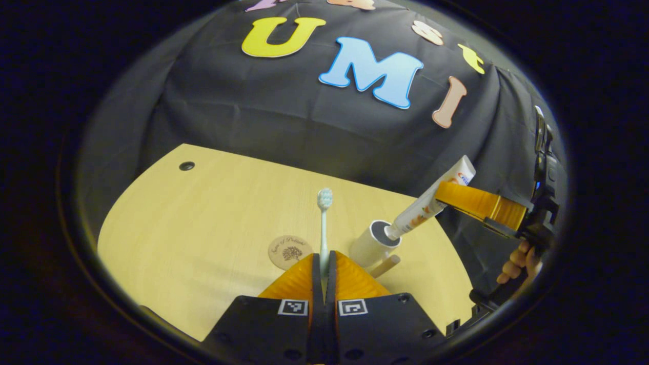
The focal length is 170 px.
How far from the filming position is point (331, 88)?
0.574m

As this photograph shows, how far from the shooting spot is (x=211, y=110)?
1.880 ft

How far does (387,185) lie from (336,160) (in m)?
0.326

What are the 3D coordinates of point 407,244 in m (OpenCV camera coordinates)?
(0.271, 0.228, 0.452)

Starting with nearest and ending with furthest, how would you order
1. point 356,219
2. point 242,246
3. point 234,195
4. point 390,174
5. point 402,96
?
point 242,246
point 234,195
point 356,219
point 402,96
point 390,174

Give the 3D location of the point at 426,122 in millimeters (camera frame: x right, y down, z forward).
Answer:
(491, -333, 633)

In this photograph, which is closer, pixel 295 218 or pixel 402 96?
pixel 295 218

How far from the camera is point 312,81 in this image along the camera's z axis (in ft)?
1.815

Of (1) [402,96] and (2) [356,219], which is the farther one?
(1) [402,96]

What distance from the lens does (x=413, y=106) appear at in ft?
1.943

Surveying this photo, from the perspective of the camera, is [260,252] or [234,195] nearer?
[260,252]

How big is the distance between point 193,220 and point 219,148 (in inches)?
20.97

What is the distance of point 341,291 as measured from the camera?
0.255ft

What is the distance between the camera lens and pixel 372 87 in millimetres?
565

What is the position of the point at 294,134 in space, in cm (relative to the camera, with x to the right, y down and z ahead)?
(-13.0, -24.0, 67.9)

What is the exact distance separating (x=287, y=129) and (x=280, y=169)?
0.210m

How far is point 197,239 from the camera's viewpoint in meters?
0.266

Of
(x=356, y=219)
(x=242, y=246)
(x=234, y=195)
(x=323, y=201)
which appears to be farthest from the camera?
(x=356, y=219)

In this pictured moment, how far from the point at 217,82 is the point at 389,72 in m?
0.771

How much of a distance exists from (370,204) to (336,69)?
64.0 cm

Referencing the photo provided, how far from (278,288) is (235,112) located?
772mm

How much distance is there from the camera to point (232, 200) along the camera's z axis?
0.410 metres

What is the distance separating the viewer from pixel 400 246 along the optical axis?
43.8cm
